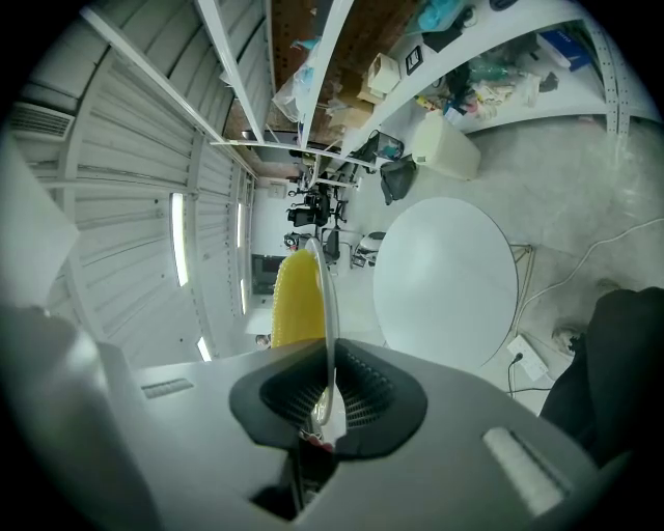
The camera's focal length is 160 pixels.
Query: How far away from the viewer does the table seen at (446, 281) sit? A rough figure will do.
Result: 32 cm
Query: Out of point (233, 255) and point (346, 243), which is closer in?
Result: point (346, 243)
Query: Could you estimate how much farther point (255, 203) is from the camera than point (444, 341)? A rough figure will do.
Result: 409 cm
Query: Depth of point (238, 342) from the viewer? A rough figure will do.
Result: 383 cm
